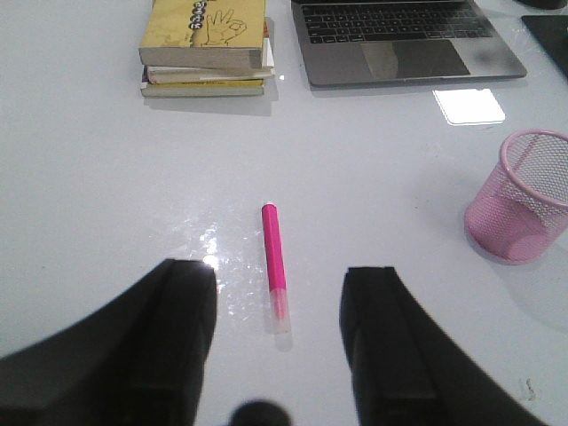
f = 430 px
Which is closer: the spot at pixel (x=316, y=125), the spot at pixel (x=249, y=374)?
The spot at pixel (x=249, y=374) is closer.
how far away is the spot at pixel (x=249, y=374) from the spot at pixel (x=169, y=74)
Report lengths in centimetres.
Just about 36.5 cm.
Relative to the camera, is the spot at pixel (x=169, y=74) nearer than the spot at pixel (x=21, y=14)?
Yes
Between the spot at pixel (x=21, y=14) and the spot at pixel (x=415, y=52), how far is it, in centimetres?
My estimate is 58.6 cm.
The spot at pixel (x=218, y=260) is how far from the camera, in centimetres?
Approximately 41.3 cm.
